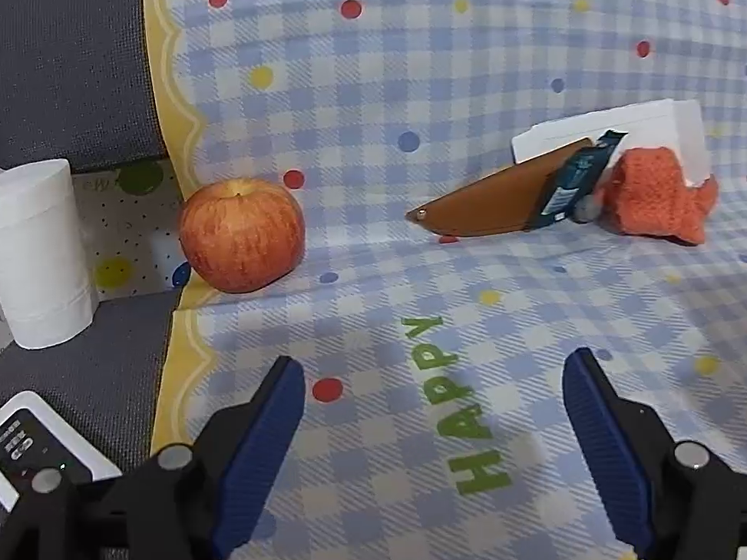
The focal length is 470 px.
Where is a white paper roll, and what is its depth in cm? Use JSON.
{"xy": [35, 255], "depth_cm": 20.5}
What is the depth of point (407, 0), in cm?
26.9
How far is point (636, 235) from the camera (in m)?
0.33
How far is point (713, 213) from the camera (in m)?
0.39
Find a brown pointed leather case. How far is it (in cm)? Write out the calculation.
Location: (484, 209)
Edges: (496, 172), (519, 230)
Apparent span = √((519 - 496)² + (230 - 172)²) = 62 px
Physical span ≈ 4.7 cm
Depth = focal length · physical span / apparent span = 470 · 4.7 / 62 = 35.6 cm
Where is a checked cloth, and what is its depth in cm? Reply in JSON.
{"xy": [434, 36], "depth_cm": 28.6}
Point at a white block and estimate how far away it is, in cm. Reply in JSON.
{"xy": [626, 124], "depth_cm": 35.1}
